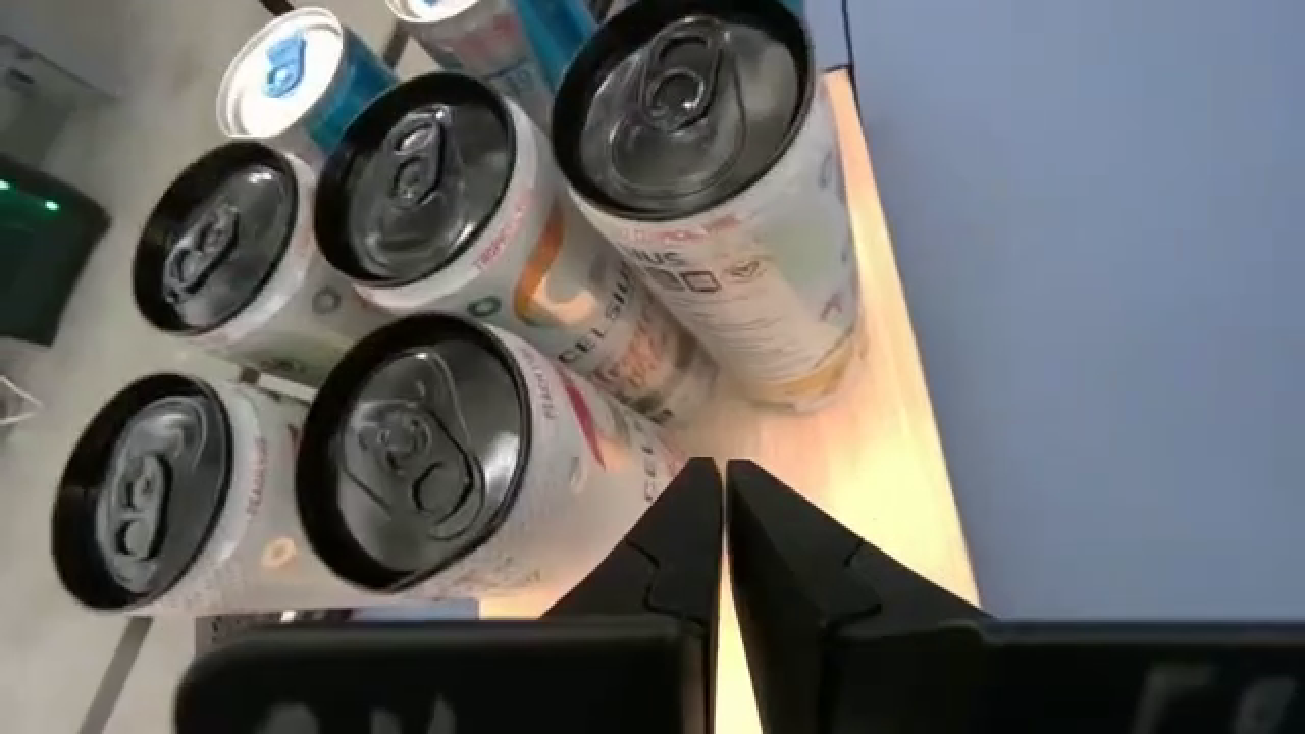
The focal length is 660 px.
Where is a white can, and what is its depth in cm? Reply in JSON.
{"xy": [178, 533], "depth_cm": 12.8}
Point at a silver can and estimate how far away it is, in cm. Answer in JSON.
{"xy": [237, 288], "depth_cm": 15.6}
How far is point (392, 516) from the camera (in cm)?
12.6
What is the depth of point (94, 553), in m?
0.134
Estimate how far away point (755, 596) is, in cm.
8.3
